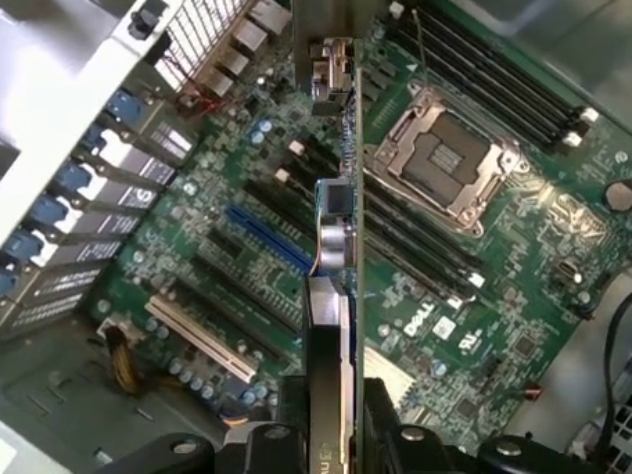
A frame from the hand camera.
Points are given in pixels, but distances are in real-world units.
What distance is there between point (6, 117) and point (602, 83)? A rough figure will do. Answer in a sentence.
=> In the real scene, point (6, 117) and point (602, 83) are separated by 407 millimetres, point to point.
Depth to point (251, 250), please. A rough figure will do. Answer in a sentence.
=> The depth of point (251, 250) is 372 millimetres.
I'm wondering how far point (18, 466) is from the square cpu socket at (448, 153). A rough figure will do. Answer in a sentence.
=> The Euclidean distance from the square cpu socket at (448, 153) to point (18, 466) measures 306 millimetres.
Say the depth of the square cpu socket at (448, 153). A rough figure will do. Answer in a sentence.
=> From where the picture was taken, the square cpu socket at (448, 153) is about 378 millimetres away.
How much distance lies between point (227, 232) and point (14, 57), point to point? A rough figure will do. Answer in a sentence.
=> Between point (227, 232) and point (14, 57), the distance is 199 millimetres.
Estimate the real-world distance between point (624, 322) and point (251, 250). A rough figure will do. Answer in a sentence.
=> The real-world distance between point (624, 322) and point (251, 250) is approximately 271 millimetres.
